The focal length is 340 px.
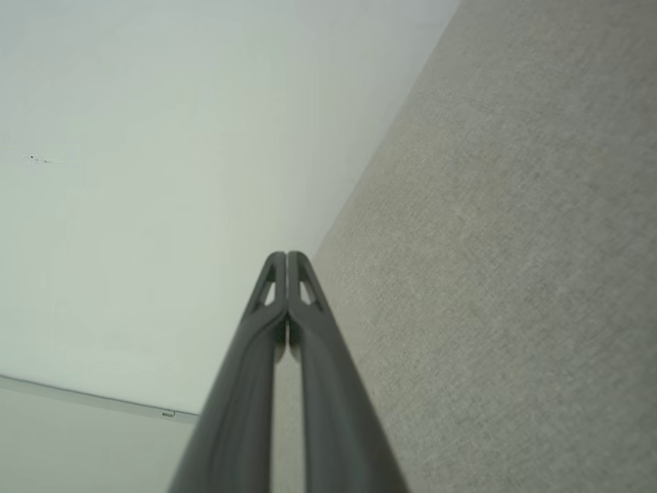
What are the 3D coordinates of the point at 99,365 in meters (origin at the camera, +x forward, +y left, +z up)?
(0.820, 0.614, -0.323)

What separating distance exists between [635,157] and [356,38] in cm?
48.3

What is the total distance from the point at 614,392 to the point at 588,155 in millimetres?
108

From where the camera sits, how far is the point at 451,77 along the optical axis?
0.315 m

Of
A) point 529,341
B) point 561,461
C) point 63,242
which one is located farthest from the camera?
point 63,242

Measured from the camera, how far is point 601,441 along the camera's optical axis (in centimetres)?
13.8

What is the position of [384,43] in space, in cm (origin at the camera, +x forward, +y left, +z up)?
(54.1, -8.9, 32.4)

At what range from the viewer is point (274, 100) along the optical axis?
0.559 m

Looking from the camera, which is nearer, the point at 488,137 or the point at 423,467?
the point at 423,467

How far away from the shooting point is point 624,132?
0.538 feet

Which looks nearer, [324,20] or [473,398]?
[473,398]

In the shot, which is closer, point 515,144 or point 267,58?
point 515,144

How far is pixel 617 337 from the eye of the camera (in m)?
0.143

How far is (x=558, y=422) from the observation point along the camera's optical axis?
151mm

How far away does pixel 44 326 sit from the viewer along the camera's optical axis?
714 millimetres

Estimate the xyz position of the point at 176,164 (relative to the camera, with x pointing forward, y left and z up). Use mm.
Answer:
(587, 283, 153)

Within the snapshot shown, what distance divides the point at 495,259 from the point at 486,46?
0.614 feet

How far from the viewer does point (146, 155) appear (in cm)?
56.8

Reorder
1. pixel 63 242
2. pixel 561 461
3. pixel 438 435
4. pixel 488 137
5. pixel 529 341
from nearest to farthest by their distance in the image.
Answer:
pixel 561 461 → pixel 529 341 → pixel 438 435 → pixel 488 137 → pixel 63 242

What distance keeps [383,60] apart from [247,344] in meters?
0.590

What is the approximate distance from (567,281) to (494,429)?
79 millimetres

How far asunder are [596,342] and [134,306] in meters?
0.832

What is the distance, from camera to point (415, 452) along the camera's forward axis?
20.5 centimetres
